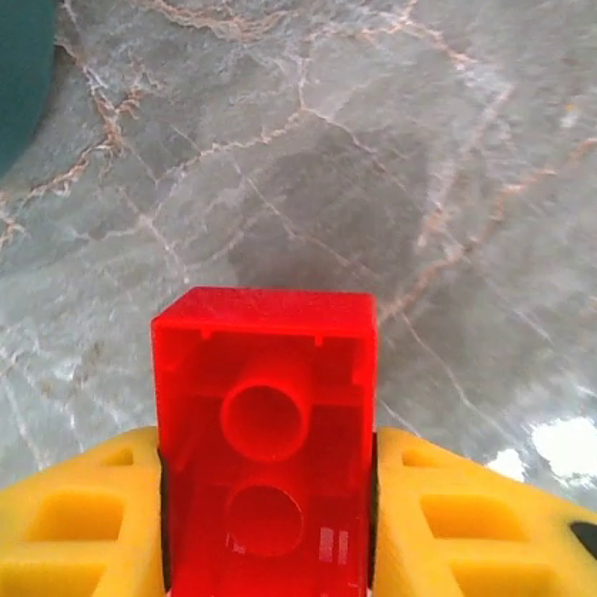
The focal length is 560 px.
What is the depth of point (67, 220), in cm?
11.9
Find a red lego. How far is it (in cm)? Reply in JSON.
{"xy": [267, 372], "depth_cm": 7.2}
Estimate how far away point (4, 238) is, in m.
0.121
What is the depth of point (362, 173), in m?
0.110
